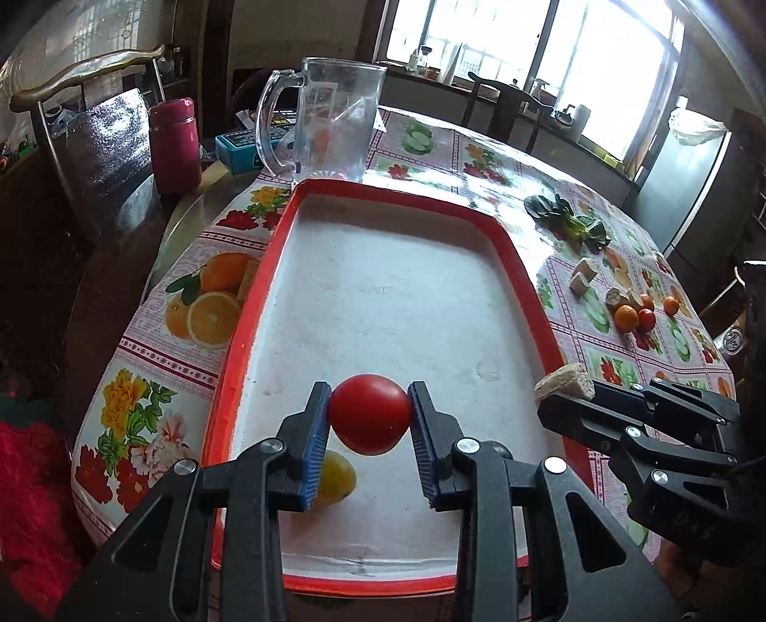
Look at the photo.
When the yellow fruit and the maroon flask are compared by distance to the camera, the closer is the yellow fruit.
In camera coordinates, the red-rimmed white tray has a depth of 23.1 cm.
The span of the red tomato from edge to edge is 3.1 cm.
